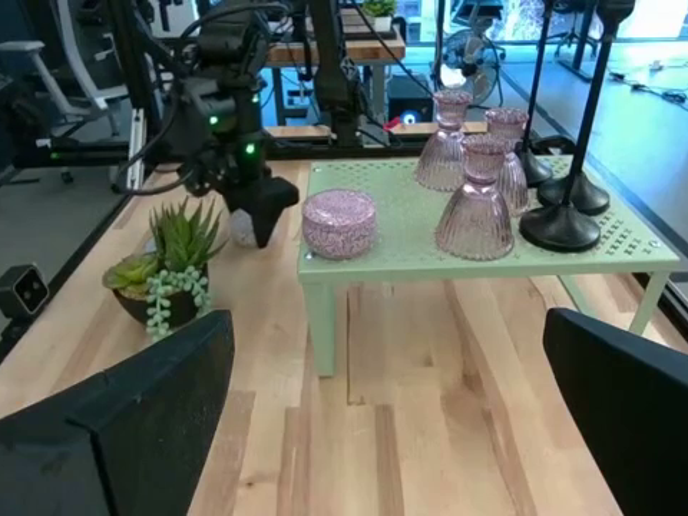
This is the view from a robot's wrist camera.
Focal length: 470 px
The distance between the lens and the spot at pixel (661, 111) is 3.317 m.
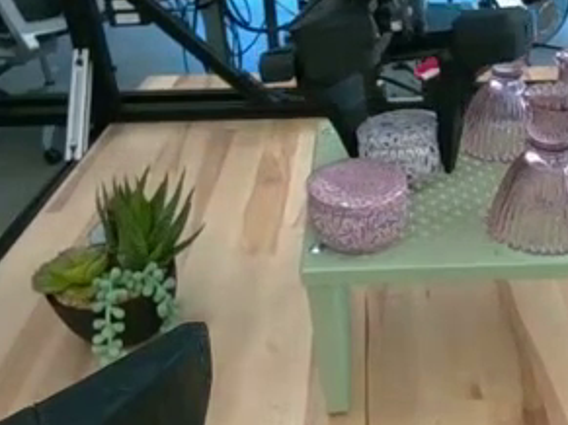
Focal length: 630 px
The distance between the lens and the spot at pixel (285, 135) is 0.873 m.
